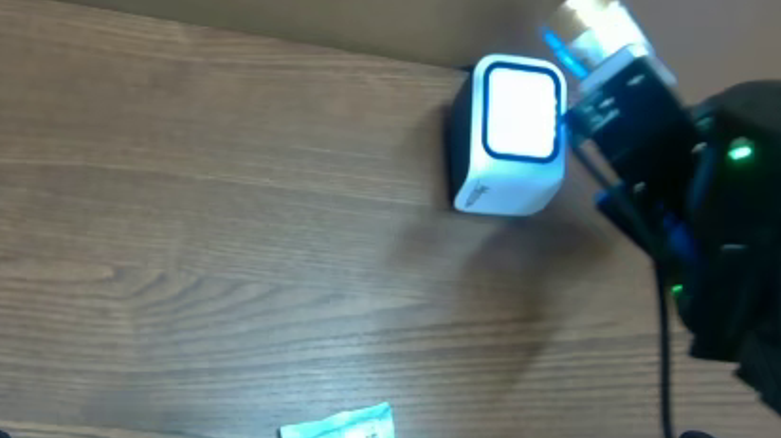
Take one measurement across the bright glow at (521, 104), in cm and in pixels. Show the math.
Actual span ~ 7.3 cm
Edge pixels: (518, 154), (524, 71)
Span in pixels = sqrt((524 - 518)**2 + (154 - 71)**2) = 83 px
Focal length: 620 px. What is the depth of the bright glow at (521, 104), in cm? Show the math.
Depth = focal length * actual span / span in pixels = 620 * 7.3 / 83 = 54.5 cm
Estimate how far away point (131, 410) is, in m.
0.452
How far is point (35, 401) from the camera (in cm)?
44.1
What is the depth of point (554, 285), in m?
0.565
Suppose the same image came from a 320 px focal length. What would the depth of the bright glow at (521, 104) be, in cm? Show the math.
Depth = focal length * actual span / span in pixels = 320 * 7.3 / 83 = 28.1 cm
